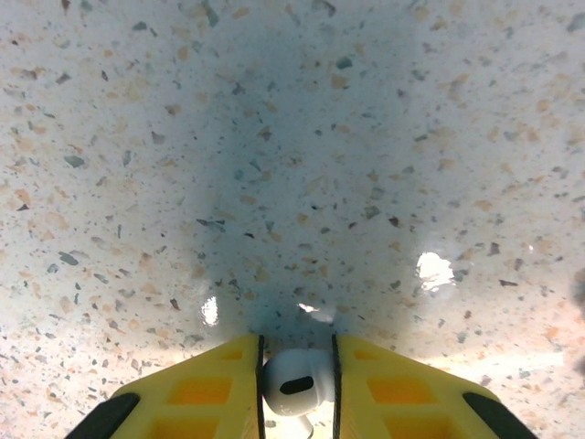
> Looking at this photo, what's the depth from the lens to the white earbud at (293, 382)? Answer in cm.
8.1cm
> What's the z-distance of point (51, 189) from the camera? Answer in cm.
8.5cm
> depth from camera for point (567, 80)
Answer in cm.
6.8cm
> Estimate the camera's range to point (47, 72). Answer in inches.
2.9in
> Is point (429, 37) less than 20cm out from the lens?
yes
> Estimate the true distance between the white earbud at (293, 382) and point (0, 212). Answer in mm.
83mm
